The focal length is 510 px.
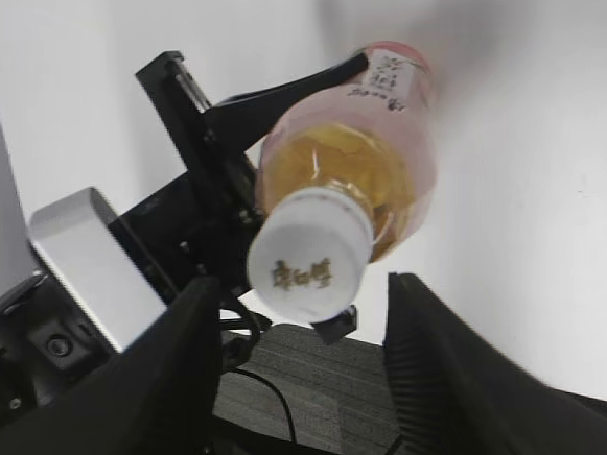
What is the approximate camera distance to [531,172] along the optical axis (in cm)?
30.1

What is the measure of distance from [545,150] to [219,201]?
0.625 ft

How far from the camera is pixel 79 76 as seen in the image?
55.1 cm

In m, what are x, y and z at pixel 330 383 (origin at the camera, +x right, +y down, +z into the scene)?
(0.079, 0.450, 1.506)

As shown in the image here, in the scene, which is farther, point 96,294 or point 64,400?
point 96,294

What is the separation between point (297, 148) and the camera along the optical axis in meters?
0.161

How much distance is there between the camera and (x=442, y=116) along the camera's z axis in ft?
1.056

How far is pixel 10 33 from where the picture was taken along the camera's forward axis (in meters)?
0.610

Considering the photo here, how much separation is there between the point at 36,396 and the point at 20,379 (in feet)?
0.035

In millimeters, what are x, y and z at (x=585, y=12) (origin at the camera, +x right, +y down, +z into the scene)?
(144, -111, 259)

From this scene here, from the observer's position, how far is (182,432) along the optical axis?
9.0 centimetres

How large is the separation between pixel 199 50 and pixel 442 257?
0.864 feet

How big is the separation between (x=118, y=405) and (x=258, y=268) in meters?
0.065

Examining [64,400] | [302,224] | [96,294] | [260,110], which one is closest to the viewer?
[64,400]

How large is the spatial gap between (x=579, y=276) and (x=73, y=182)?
555mm

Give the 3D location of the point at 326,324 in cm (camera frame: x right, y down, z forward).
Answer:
(1.1, 4.7, 25.1)

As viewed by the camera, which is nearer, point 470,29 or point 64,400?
point 64,400

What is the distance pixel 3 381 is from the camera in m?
0.238

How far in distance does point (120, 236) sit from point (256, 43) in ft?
0.829

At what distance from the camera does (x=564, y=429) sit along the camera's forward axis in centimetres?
6.4

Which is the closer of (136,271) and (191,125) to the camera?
(136,271)

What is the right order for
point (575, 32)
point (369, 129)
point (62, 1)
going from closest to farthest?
point (369, 129) < point (575, 32) < point (62, 1)

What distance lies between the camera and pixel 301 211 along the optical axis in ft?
0.420
